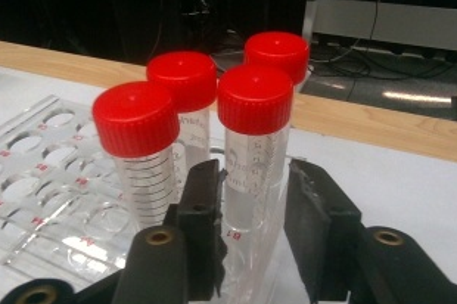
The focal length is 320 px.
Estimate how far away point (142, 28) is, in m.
1.41
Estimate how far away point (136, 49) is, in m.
1.47
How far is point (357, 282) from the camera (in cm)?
7.2
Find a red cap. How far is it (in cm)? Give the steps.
Location: (134, 114)
Edges: (97, 131), (175, 108)
Size in the image = √((175 − 97)² + (131 − 108)²) = 81 px
Real size ≈ 2.0 cm
Distance from the camera = focal length × real size ÷ size in the image = 320 × 2.0 ÷ 81 = 7.9 cm
